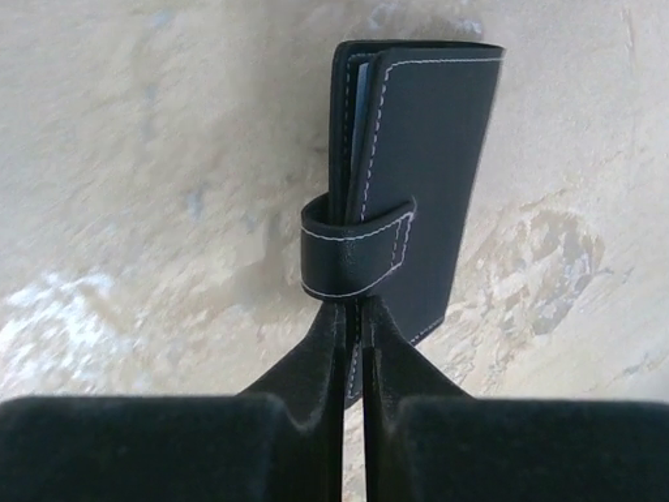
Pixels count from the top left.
- does the point at (514,232) sit further than 36cm away from the lens
- No
- The point at (59,33) or the point at (279,494), farther from camera?
- The point at (59,33)
- What's the distance from my viewpoint to the point at (16,395)? I need it in cm.
- Roughly 16.7cm
- From where this photo was taken, how far away is the point at (371,197)? I need it in cm.
- Roughly 13.5cm
- Depth to the point at (411,333), please. I need it in cm.
- Roughly 18.8cm
